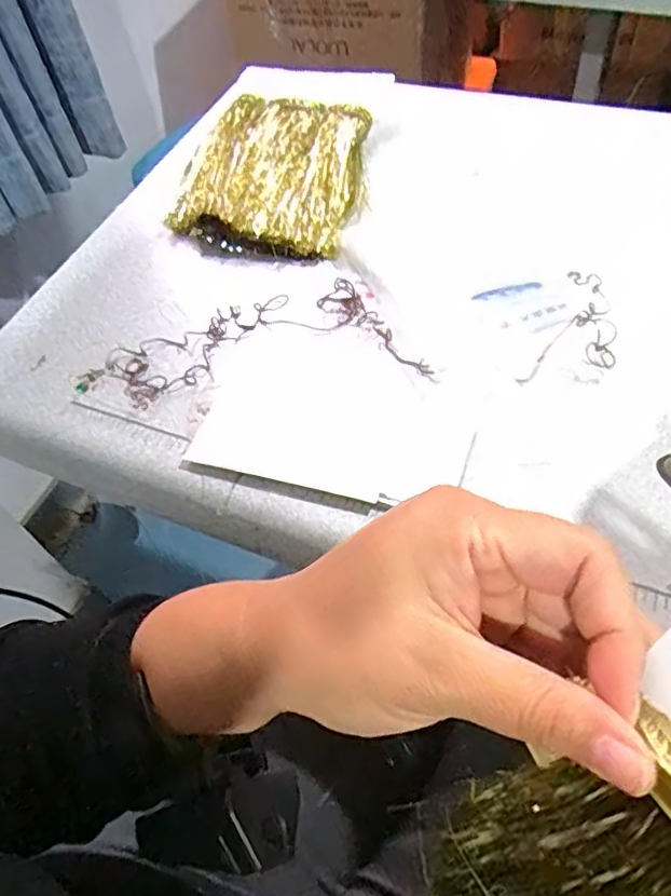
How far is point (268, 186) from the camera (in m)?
0.54
